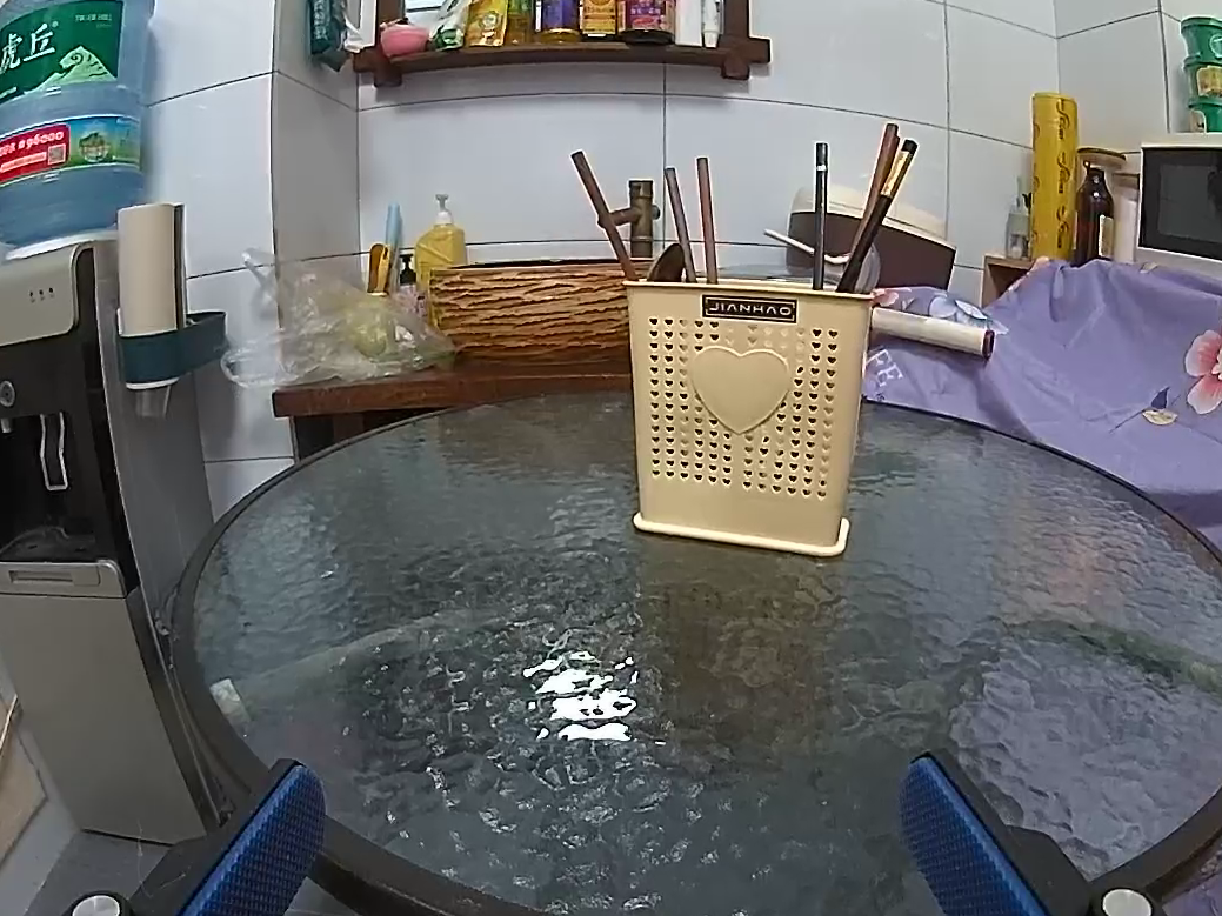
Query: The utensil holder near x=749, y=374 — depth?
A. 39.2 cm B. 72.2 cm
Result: A
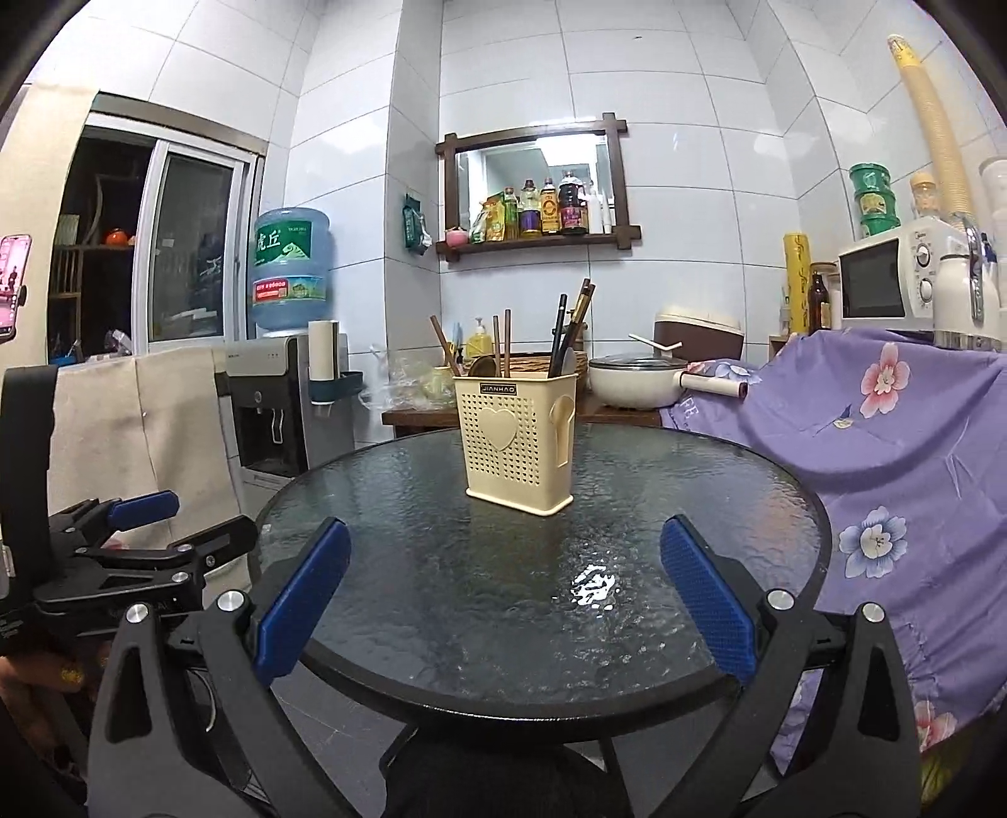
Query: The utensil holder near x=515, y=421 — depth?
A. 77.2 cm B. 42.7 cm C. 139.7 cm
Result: B
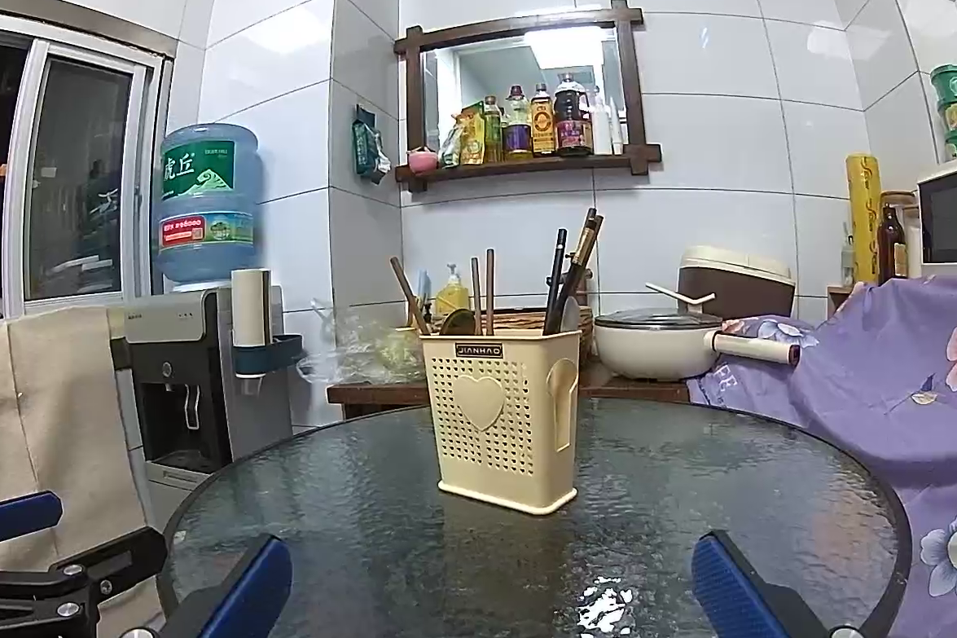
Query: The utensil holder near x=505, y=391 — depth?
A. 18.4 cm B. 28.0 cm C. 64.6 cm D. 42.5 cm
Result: D
